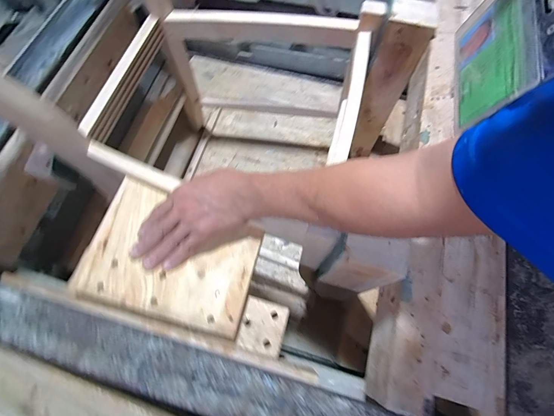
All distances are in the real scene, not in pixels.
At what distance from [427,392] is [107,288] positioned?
0.41 metres

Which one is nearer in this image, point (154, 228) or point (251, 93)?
point (154, 228)

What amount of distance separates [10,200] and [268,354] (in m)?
0.45

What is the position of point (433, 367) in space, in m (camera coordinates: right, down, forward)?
(0.174, 0.176, 0.328)

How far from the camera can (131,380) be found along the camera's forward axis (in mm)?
336

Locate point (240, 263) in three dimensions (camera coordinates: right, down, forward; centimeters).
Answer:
(-5.1, 7.8, 41.8)

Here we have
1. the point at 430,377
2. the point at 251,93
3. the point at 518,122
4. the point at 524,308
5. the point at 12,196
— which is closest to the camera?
the point at 518,122

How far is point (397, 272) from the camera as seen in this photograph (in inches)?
14.01

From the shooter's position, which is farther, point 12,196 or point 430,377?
point 12,196

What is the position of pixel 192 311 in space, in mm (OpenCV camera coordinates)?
(-113, 137, 394)

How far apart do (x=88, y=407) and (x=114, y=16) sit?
0.65 m

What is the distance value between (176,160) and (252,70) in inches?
17.59

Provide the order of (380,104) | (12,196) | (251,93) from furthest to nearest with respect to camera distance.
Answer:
1. (251,93)
2. (380,104)
3. (12,196)

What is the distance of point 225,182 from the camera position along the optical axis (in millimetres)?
398

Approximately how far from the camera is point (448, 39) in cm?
50.9

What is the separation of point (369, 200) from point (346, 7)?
773 millimetres

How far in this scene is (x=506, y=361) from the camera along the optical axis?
0.34 m

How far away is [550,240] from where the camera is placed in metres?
0.18

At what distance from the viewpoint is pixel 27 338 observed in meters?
0.35

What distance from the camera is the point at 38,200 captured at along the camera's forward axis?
0.50 metres

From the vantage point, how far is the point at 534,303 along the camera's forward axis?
1.174ft

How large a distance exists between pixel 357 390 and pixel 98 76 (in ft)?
2.28

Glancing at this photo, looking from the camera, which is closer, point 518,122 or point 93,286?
point 518,122
